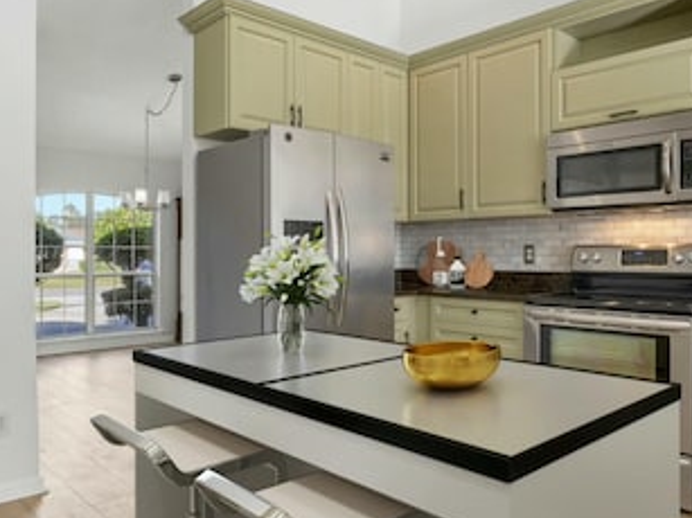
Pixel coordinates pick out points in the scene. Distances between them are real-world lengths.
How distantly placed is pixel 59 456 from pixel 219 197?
5.68 ft

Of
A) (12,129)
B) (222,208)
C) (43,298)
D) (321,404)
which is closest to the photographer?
(321,404)

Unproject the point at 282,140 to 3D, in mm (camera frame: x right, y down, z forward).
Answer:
(-334, -598, 3029)

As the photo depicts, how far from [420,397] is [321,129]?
2497 millimetres

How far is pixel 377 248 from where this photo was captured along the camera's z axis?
3562 mm

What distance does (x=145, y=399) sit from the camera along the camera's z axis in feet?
6.66

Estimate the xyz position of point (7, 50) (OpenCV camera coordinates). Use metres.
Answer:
(-1.58, -0.97, 2.63)

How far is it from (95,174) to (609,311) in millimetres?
6496

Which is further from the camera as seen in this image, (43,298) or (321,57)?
(43,298)

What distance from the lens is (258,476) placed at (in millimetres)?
1967

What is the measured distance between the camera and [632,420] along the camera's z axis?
4.28 feet

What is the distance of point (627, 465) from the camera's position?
1.30 metres

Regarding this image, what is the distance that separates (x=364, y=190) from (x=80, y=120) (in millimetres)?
4593

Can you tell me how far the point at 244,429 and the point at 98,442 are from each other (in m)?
2.47

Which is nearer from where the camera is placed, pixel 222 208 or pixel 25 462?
pixel 25 462

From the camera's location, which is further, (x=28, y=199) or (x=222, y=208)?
(x=222, y=208)

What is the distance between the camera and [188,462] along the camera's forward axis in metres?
1.54

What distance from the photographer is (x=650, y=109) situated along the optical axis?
321cm

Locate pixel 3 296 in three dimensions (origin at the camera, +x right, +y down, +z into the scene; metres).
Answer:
(-1.60, 0.17, 2.63)

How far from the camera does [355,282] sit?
11.0ft

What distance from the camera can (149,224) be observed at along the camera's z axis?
819cm

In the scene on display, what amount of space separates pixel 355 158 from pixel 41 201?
17.3 ft

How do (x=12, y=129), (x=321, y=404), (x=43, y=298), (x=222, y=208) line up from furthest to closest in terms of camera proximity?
1. (x=43, y=298)
2. (x=222, y=208)
3. (x=12, y=129)
4. (x=321, y=404)
